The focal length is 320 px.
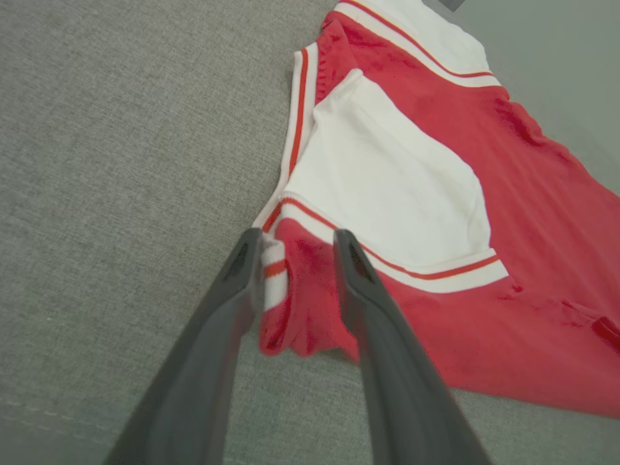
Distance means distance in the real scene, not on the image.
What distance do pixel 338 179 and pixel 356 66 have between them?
8.1 centimetres

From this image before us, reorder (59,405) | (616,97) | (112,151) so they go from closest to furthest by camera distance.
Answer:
(59,405) < (112,151) < (616,97)

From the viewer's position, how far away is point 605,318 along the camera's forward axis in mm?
251

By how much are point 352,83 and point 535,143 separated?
207 mm

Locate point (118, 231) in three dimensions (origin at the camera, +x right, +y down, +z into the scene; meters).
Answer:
(-0.078, 0.000, 0.122)

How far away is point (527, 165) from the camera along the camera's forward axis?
0.896 feet

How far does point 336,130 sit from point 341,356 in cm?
12.0

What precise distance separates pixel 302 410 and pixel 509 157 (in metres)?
0.249

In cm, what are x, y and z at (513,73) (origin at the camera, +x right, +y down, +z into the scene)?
(22.8, -17.8, 35.5)

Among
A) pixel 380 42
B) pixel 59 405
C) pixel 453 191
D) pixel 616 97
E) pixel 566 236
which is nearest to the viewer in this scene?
pixel 59 405

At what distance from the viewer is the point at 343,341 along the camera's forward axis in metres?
0.140

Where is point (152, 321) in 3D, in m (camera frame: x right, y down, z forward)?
(-0.063, 0.036, 0.122)

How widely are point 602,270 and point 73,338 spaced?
381mm

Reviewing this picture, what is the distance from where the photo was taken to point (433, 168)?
196 mm

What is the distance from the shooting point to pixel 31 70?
0.118m

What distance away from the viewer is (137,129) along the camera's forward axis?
0.436 ft

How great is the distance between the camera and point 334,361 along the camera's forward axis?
0.153 m

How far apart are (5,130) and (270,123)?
0.114 m

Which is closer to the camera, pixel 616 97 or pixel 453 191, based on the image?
pixel 453 191

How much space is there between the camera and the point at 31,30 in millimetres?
122

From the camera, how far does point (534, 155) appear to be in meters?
0.289

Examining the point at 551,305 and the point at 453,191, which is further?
the point at 551,305

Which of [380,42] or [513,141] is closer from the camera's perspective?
[380,42]
